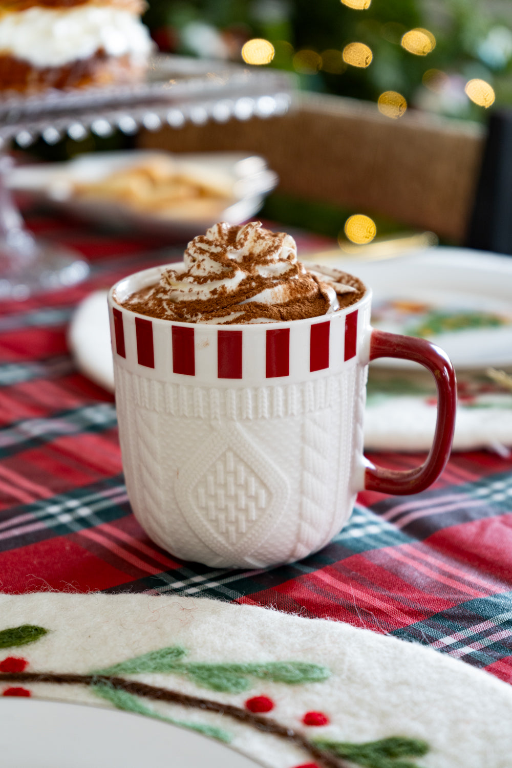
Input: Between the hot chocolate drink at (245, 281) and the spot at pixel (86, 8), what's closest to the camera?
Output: the hot chocolate drink at (245, 281)
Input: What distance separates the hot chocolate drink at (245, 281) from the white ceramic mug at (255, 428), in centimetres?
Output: 5.2 centimetres
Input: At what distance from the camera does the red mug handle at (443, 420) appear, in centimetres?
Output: 44.3 centimetres
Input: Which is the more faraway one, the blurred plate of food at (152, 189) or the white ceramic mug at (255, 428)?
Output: the blurred plate of food
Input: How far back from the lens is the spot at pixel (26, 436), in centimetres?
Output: 56.8 centimetres
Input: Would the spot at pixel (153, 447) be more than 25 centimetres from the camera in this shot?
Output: yes
